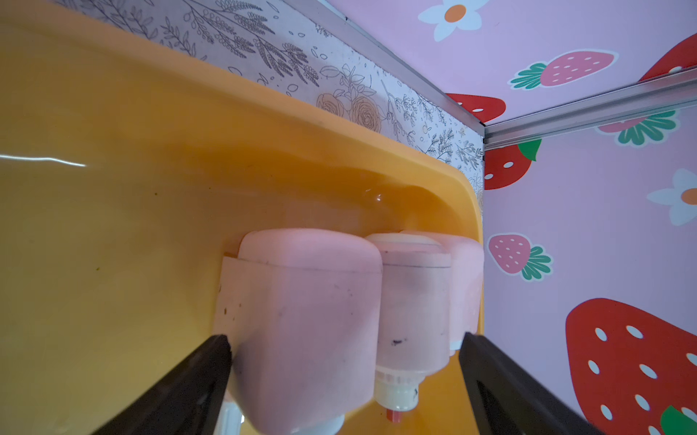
Is the point at column 72, row 310 or the point at column 442, row 127 the nearer one?
Answer:
the point at column 72, row 310
Need depth of the point at column 312, row 343 from the camera.
Answer:
I'd say 3.4 inches.
Is the point at column 617, row 274 set back farther from the camera than the point at column 65, row 223? Write 1 for yes and 0 for no.
Answer:
1
Distance of the point at column 70, row 394 from the lens?
Answer:
It's 4.1 inches away.
please estimate depth for the point at column 223, row 153
Answer:
Its depth is about 4.8 inches.
